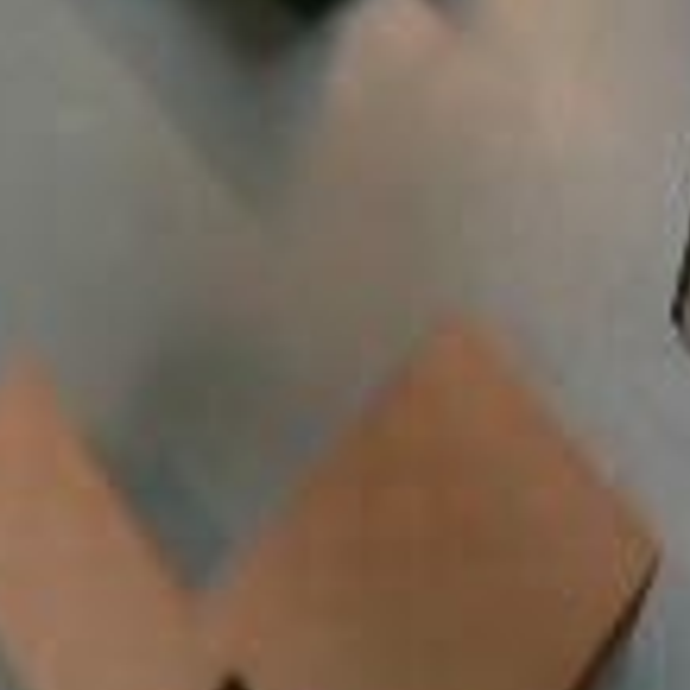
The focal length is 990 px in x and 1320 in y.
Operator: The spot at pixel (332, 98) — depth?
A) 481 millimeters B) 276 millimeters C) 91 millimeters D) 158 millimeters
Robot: B
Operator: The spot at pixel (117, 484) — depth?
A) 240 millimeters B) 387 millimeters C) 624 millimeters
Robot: A
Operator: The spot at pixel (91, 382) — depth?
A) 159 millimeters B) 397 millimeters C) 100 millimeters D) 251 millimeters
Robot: D
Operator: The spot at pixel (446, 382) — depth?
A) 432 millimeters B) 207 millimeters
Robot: B
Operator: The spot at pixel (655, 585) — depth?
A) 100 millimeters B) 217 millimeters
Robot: B
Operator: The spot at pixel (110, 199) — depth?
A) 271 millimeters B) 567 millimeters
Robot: A
